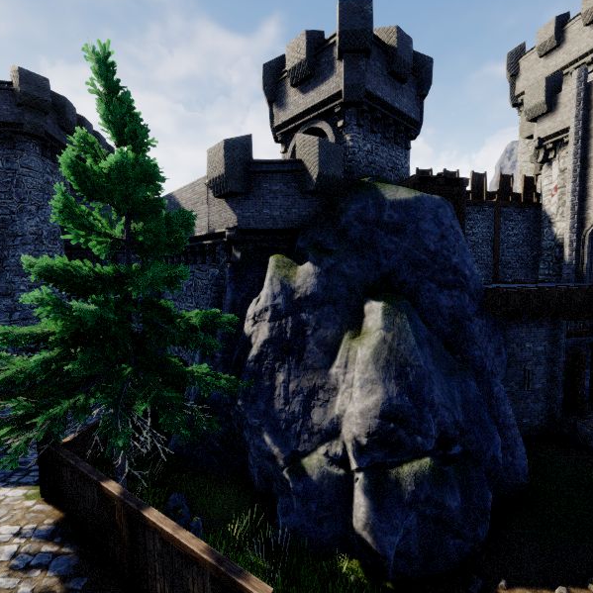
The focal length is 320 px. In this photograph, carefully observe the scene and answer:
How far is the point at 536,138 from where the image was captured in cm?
1852

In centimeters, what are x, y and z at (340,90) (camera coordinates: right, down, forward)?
(183, -865, 1316)

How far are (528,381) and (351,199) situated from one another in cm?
987

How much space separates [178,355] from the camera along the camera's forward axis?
1864 centimetres

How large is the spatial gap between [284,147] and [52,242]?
14.5 metres

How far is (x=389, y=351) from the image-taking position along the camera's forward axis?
8.64 meters

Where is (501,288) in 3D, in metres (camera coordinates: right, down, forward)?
(7.57, -0.29, 11.59)

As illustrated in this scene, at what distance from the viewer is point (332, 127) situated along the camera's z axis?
14061 millimetres

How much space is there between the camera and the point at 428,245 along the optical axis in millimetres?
11345

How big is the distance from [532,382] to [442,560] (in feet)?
27.1

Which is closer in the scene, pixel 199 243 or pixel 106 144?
pixel 199 243

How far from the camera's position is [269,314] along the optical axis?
10.2 meters

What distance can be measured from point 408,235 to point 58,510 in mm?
12176

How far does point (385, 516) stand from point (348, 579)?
146cm

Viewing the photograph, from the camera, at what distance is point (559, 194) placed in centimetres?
1794

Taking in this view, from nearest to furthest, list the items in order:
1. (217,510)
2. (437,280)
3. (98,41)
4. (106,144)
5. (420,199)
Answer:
(98,41) < (217,510) < (437,280) < (420,199) < (106,144)

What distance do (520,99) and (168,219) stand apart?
29737mm

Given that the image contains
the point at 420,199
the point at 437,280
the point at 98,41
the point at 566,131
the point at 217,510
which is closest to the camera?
the point at 98,41

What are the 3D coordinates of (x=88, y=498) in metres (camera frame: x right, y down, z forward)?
(-3.97, 3.86, 6.16)

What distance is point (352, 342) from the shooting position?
365 inches

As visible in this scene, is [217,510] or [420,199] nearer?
[217,510]

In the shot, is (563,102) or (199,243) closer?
(199,243)

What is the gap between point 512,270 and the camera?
65.7 ft
